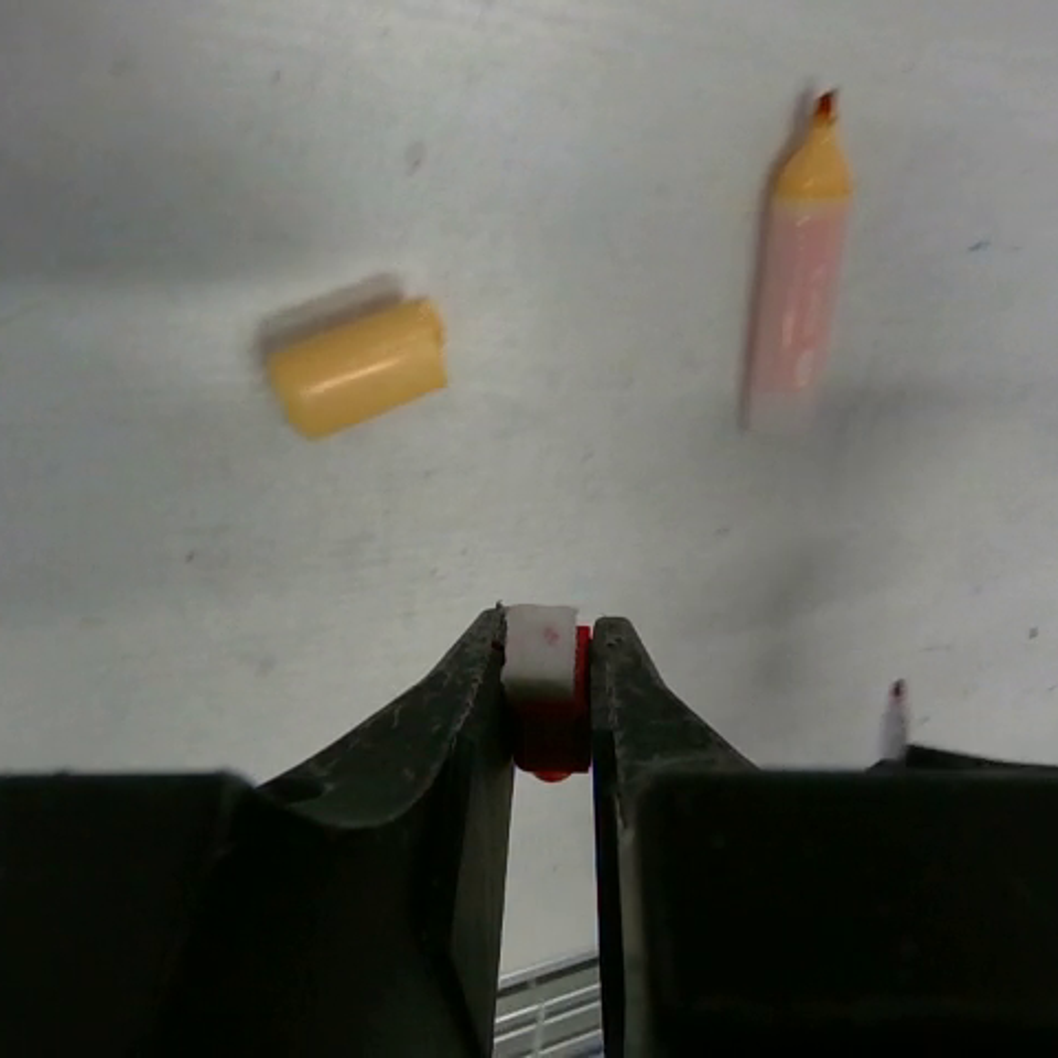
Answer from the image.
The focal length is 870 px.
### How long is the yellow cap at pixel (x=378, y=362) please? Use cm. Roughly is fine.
~4 centimeters

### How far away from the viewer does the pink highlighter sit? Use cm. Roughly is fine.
~24 centimeters

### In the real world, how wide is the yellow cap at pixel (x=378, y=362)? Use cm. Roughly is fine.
~2 centimeters

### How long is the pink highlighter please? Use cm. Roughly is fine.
~10 centimeters

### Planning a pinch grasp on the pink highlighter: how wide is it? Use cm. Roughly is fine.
~2 centimeters

